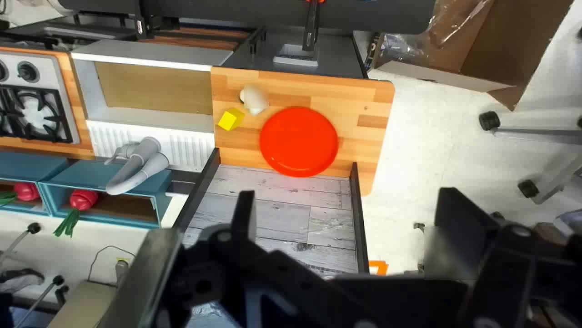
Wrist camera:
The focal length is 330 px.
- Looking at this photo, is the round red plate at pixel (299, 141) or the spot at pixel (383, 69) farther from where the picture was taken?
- the spot at pixel (383, 69)
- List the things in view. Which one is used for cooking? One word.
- Stove
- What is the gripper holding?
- The gripper doesn't appear to be holding anything.
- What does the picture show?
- A toy kitchen seen from above, with a red plate, a yellow block and a whitish object on a wooden counter, a stove and faucet to the left, and a cardboard box to the right.
